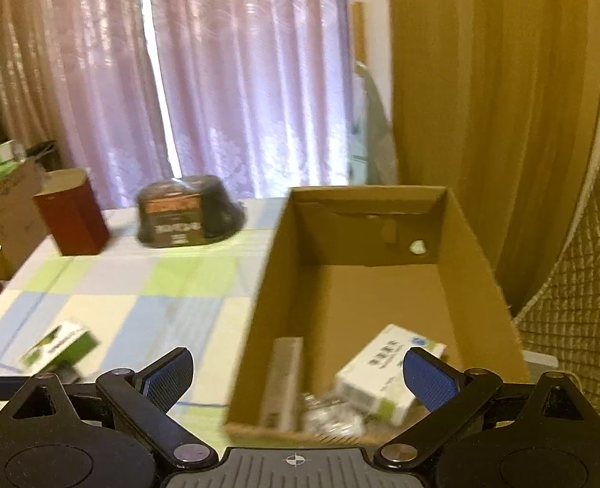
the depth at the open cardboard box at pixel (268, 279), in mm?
Approx. 332 millimetres.
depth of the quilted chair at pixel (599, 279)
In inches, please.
Approx. 20.0 inches.
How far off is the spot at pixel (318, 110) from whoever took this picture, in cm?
Approx. 137.3 centimetres.
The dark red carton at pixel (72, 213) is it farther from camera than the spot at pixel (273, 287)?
Yep.
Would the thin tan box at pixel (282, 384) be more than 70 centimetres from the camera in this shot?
Nope.
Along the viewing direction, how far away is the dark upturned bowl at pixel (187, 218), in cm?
Approx. 57.1 centimetres.
